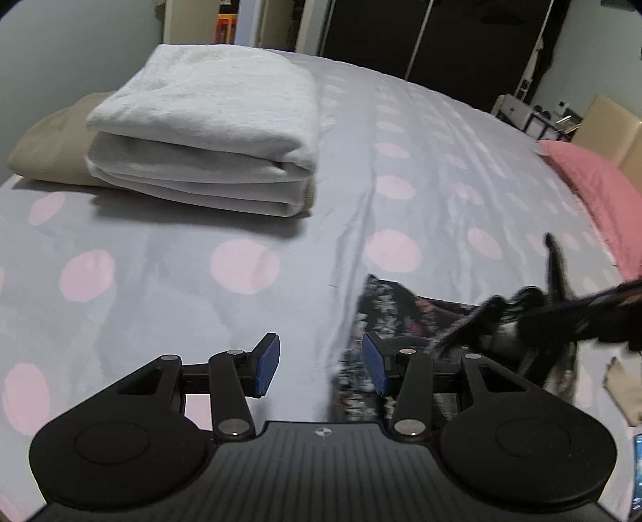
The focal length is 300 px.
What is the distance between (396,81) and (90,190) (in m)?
1.283

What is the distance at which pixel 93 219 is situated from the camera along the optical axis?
0.971 feet

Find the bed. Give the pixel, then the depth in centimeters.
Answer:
(240, 281), 29.0 centimeters

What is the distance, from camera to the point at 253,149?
264 mm

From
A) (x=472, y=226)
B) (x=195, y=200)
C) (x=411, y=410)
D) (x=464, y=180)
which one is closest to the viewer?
(x=411, y=410)

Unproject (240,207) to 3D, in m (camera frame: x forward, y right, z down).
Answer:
(0.324, -0.093, -0.070)

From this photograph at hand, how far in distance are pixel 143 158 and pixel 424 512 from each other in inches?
13.32

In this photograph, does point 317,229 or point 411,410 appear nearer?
point 411,410

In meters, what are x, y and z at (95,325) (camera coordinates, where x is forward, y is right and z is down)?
(0.221, -0.215, 0.052)

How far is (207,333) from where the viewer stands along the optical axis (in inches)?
9.77

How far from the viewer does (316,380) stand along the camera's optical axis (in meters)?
0.243

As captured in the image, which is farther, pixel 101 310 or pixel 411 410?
pixel 101 310

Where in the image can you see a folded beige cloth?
(48, 148)

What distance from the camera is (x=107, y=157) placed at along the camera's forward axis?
0.808 ft

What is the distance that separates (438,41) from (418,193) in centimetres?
208.2

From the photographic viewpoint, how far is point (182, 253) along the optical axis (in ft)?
0.970

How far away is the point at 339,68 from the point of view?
1059mm

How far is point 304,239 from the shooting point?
0.343m

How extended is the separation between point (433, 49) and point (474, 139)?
61.27 inches
